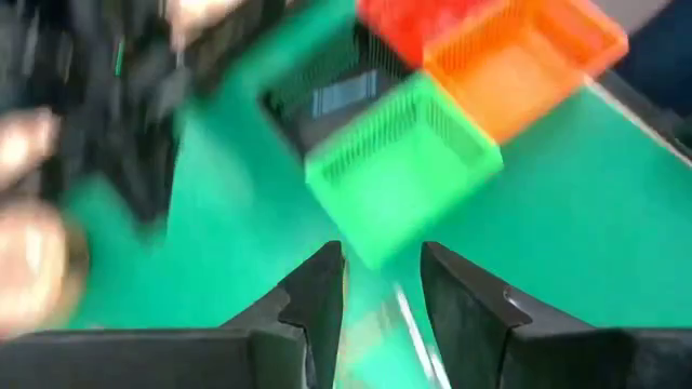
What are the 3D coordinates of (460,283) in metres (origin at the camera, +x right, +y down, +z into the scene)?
(0.024, 0.019, 0.076)

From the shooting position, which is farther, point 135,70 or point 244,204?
point 244,204

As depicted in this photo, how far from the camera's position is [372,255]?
31.5 cm

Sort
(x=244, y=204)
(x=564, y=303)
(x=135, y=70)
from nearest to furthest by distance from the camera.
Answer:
(x=135, y=70) < (x=564, y=303) < (x=244, y=204)

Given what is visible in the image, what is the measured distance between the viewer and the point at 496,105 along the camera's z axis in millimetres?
386

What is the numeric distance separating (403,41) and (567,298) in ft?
1.00

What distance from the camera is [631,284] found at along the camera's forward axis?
12.65 inches

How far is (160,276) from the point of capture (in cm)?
41.3

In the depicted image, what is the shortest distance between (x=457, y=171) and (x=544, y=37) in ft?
0.61

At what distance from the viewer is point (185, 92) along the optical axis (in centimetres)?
25.8

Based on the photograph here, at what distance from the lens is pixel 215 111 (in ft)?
1.50

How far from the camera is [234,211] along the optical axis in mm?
416

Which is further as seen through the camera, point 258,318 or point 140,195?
point 140,195

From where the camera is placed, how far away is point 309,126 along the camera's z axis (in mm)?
419

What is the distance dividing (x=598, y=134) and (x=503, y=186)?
114 millimetres

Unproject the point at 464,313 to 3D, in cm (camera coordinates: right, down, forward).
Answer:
(2.4, 2.5, 7.4)

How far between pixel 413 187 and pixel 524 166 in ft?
0.39
